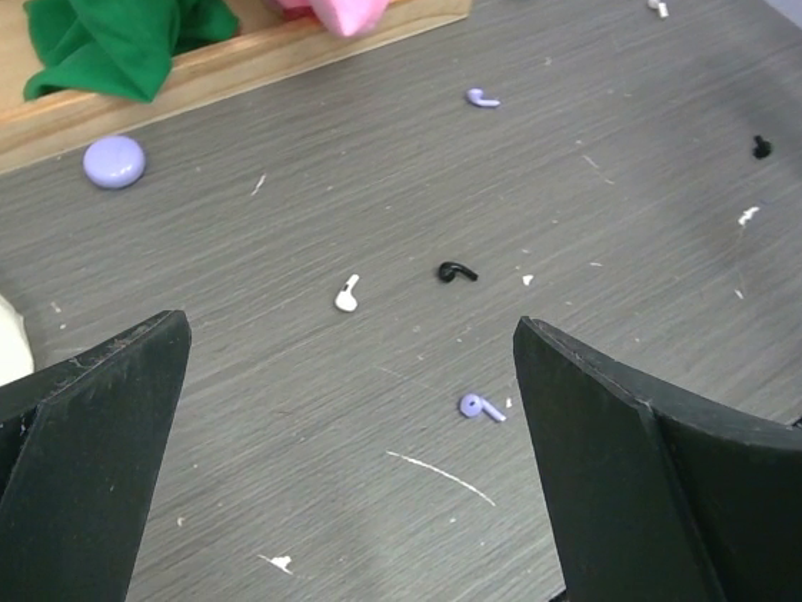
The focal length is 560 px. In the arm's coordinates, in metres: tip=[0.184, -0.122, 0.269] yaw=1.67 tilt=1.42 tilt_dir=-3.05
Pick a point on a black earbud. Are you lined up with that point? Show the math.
Black earbud: at (448, 269)
Going straight down, the gripper lands at: (322, 486)
Error right in the image ≈ 0.094 m
Error up in the image ≈ 0.164 m
Image right, in the arm's axes = (cos(yaw), sin(yaw)) = (cos(1.67), sin(1.67)) = (-0.099, 0.995)
Image up, in the arm's axes = (-sin(yaw), cos(yaw)) = (-0.995, -0.099)
Move = error right · image right + error up · image up = 0.094 · (-0.099, 0.995) + 0.164 · (-0.995, -0.099) = (-0.172, 0.077) m
New position = tip + move = (0.184, -0.122) + (-0.172, 0.077) = (0.012, -0.045) m
Length of the move = √((-0.172)² + 0.077²) = 0.188 m
Lined up (within 0.02 m)? 0.188 ≥ 0.02, so no
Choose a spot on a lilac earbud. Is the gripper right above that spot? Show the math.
Lilac earbud: at (473, 405)
Going straight down, the gripper lands at: (322, 486)
Error right in the image ≈ 0.104 m
Error up in the image ≈ 0.055 m
Image right, in the arm's axes = (cos(yaw), sin(yaw)) = (cos(1.67), sin(1.67)) = (-0.099, 0.995)
Image up, in the arm's axes = (-sin(yaw), cos(yaw)) = (-0.995, -0.099)
Move = error right · image right + error up · image up = 0.104 · (-0.099, 0.995) + 0.055 · (-0.995, -0.099) = (-0.065, 0.098) m
New position = tip + move = (0.184, -0.122) + (-0.065, 0.098) = (0.119, -0.024) m
Length of the move = √((-0.065)² + 0.098²) = 0.118 m
Lined up (within 0.02 m)? 0.118 ≥ 0.02, so no
